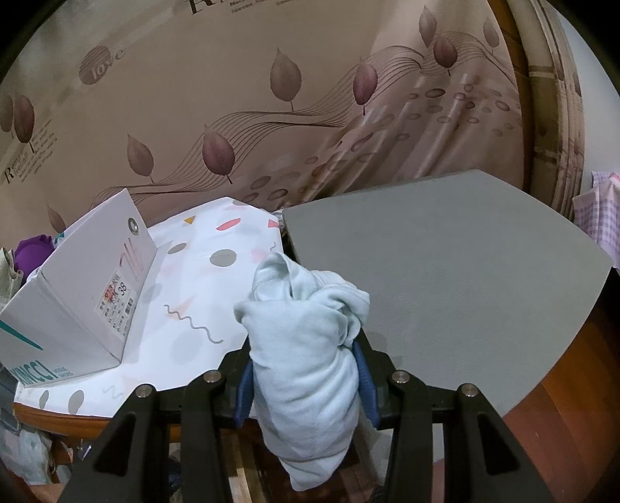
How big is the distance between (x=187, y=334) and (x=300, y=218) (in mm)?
248

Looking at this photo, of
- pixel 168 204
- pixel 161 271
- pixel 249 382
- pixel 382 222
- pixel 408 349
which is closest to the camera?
pixel 249 382

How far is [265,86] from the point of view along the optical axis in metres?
0.30

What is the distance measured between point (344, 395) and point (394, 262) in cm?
18.2

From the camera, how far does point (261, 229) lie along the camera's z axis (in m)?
0.32

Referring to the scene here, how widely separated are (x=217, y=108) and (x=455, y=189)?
1.424 ft

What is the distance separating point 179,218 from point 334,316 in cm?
40.9

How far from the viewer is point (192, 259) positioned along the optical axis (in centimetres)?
26.6

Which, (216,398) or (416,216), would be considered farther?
(416,216)

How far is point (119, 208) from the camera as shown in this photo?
0.23 meters

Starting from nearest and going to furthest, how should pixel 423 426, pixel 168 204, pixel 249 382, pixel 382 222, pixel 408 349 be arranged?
pixel 423 426 < pixel 249 382 < pixel 408 349 < pixel 382 222 < pixel 168 204

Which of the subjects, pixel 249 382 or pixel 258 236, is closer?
pixel 249 382

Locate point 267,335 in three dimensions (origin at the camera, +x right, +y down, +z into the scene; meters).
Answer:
(-0.015, 0.026, 0.088)

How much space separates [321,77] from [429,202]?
0.884 feet

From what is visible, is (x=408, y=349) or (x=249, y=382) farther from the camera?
(x=408, y=349)

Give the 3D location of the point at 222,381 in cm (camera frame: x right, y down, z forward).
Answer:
(-3.0, 4.1, 7.4)

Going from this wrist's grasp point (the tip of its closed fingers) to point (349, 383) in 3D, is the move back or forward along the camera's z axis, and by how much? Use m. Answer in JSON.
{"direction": "back", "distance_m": 0.043}

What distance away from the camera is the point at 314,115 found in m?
0.35

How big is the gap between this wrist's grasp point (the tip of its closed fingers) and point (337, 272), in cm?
12.4

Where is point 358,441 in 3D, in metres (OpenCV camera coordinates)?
(0.034, 0.113, 0.121)

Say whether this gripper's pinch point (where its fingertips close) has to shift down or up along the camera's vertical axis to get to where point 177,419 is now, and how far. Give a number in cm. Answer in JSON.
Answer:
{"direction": "down", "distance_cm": 1.8}

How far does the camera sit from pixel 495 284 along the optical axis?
18.1cm

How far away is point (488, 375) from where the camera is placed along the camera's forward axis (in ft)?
0.40

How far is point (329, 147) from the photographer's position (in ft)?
1.26

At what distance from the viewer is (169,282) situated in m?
0.24

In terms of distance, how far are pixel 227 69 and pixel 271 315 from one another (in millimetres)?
387

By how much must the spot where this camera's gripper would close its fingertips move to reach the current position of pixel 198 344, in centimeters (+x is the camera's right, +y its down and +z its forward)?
(-8.2, 2.3, 3.3)
